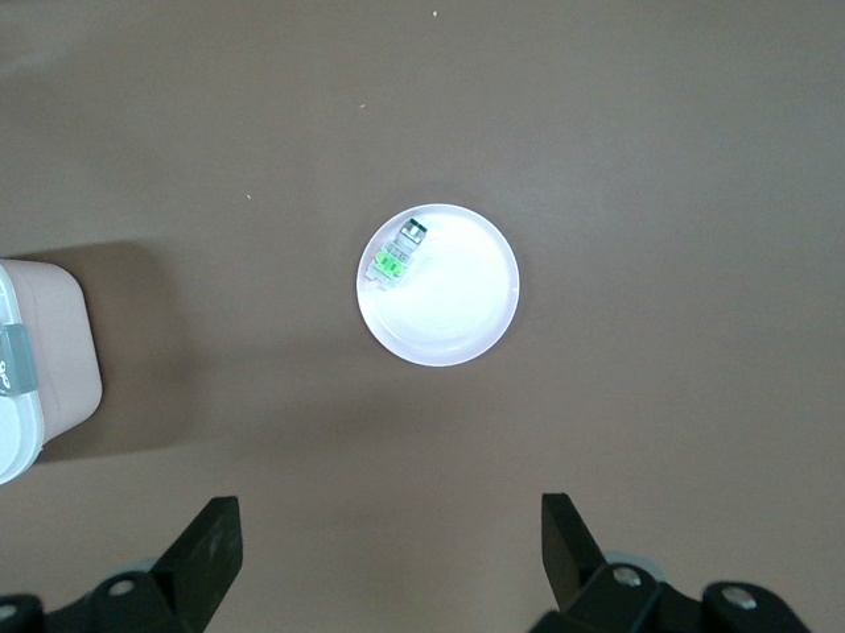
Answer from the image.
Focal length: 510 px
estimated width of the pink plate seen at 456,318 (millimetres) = 185
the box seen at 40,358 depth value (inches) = 20
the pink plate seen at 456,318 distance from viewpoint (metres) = 0.60
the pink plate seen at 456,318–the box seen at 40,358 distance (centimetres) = 43
